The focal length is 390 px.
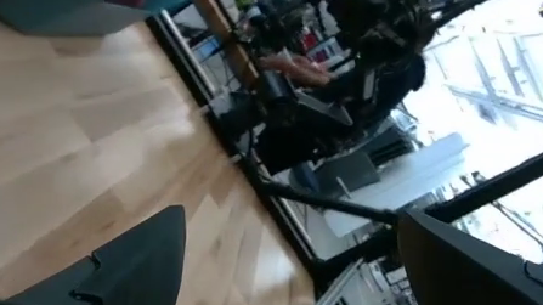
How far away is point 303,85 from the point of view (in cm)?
75.6

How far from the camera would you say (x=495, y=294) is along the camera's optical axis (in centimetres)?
6.8

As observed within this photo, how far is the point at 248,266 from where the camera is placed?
0.504 metres

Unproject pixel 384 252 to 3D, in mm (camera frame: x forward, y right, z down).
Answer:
(789, 228, 201)

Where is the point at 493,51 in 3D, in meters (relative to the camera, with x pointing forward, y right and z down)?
(4.371, 2.468, -1.118)

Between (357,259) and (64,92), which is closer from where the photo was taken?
(64,92)

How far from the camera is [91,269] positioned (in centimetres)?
6.9

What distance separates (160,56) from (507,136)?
461.1 cm

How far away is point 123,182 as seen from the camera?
1.161 ft

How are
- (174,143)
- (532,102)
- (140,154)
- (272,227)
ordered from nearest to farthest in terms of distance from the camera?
(140,154), (174,143), (272,227), (532,102)

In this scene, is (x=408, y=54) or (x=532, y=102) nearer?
(x=408, y=54)

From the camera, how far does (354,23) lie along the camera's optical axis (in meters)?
0.550

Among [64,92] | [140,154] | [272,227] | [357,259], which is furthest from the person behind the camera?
[357,259]

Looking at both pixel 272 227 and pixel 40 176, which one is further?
pixel 272 227

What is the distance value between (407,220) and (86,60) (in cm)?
39.6

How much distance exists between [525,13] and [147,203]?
14.468 ft

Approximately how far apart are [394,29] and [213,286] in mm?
421

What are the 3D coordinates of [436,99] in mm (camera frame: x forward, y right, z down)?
(4684, 1962, -634)

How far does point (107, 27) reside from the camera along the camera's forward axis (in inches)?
17.97

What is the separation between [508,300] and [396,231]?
29.76 inches

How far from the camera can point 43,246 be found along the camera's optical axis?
0.243 metres

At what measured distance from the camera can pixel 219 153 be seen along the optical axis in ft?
2.036

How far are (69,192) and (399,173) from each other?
14.775ft
